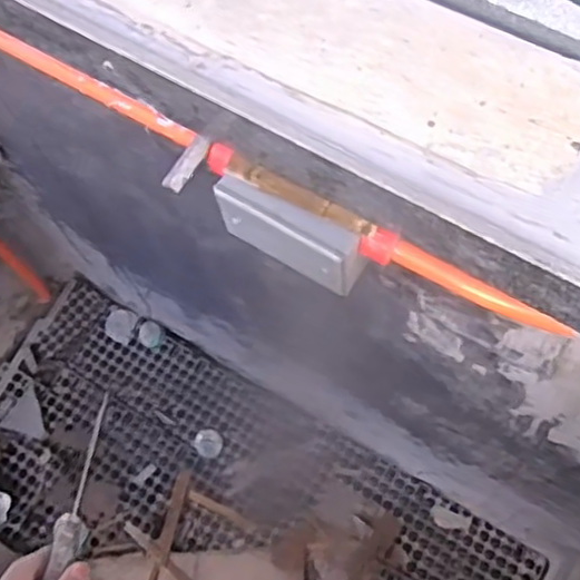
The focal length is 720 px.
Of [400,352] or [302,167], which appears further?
[400,352]

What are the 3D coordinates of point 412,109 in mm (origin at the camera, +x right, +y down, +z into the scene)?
(89, -131, 506)

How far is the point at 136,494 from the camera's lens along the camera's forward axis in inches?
61.07

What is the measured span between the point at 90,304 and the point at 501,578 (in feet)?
3.454

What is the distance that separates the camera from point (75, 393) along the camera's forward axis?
5.493ft

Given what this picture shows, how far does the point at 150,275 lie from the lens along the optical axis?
55.00 inches

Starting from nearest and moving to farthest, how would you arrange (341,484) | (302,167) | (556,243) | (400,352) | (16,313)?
(556,243)
(302,167)
(400,352)
(341,484)
(16,313)

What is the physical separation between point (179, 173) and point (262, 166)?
0.065m

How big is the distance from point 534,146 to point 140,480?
50.05 inches

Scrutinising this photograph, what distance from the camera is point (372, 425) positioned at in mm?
1460

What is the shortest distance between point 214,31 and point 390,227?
0.210m

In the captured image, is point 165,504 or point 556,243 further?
point 165,504

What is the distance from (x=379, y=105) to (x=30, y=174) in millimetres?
861

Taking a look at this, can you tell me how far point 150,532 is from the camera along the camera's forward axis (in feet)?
4.952

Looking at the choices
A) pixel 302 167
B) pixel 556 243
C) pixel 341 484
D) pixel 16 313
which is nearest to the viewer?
pixel 556 243

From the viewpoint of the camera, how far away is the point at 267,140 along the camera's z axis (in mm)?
524

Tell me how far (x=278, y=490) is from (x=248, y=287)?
2.131 ft

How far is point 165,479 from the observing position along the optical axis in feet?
5.094

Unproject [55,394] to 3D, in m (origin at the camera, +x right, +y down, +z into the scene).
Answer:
(-0.511, 0.224, 1.678)

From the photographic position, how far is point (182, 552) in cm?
145.7

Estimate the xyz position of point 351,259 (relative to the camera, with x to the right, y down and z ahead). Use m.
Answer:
(0.047, -0.023, 0.540)

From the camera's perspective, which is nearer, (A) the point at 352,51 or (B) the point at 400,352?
(A) the point at 352,51

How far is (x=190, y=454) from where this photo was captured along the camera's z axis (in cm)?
156.1
